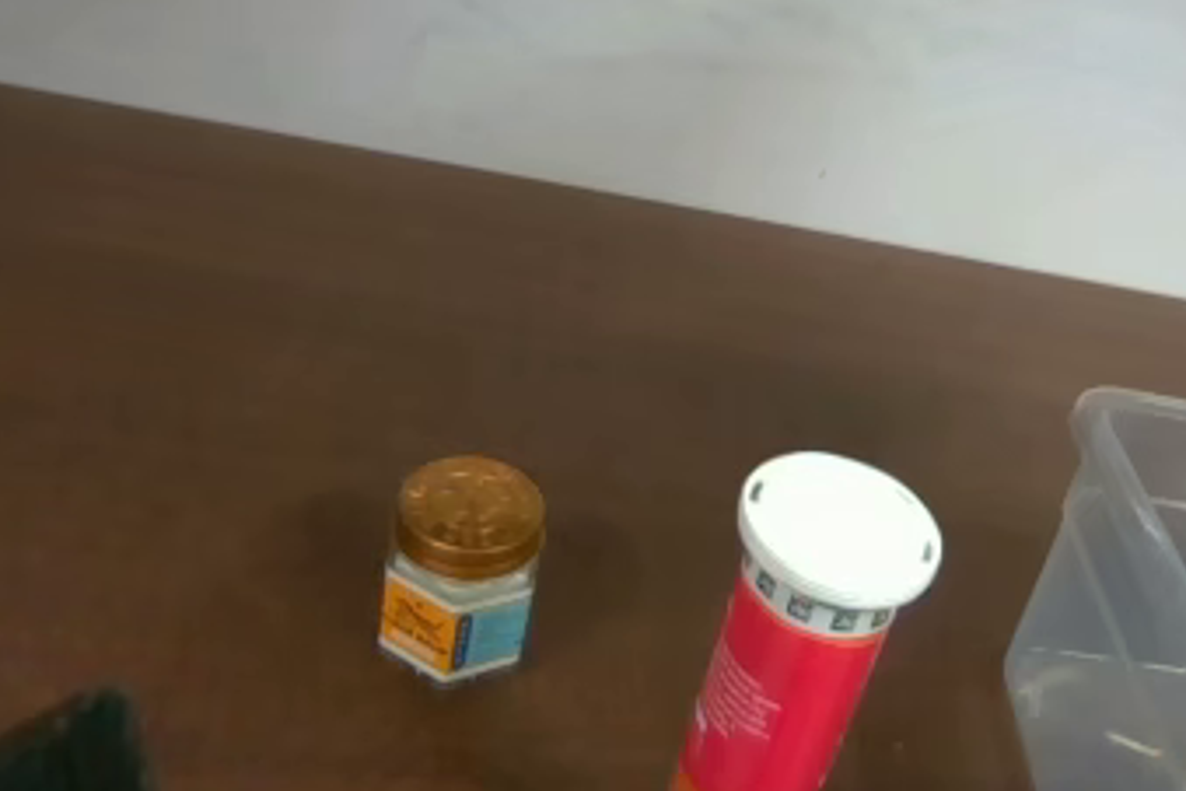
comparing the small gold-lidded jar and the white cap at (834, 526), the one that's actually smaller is the white cap.
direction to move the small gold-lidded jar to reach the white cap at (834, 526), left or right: right
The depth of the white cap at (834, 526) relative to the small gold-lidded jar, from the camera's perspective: closer.
